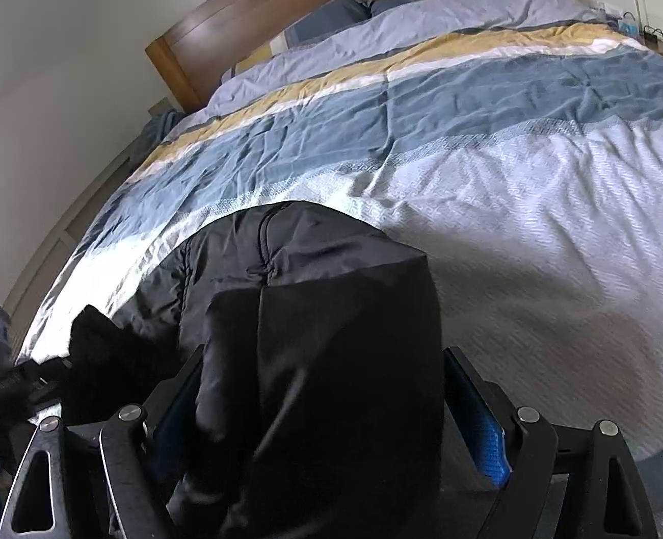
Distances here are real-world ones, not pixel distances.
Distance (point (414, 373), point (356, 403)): 0.019 metres
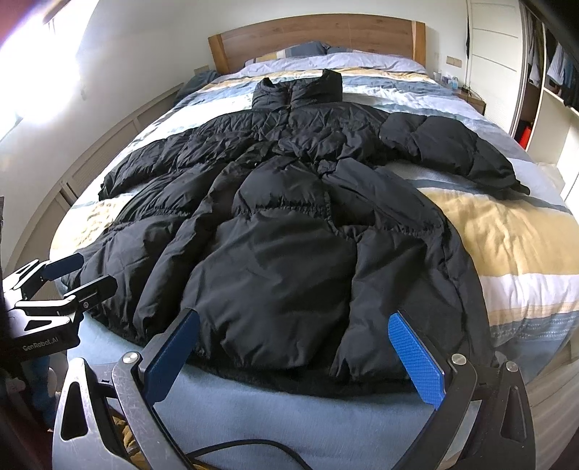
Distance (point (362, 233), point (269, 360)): 0.166 metres
